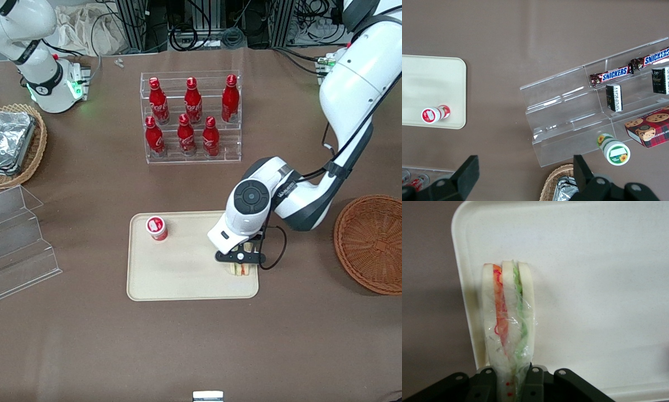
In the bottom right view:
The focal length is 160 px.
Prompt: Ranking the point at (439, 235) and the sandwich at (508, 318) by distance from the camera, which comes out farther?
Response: the point at (439, 235)

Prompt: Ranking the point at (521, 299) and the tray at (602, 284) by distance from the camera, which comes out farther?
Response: the tray at (602, 284)

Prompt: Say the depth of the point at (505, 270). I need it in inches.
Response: around 6.5 in

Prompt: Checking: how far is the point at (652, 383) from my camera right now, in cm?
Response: around 22.4 cm

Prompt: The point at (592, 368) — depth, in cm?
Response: around 21.5 cm

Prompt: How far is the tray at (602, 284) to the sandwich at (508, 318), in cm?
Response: around 12.4 cm

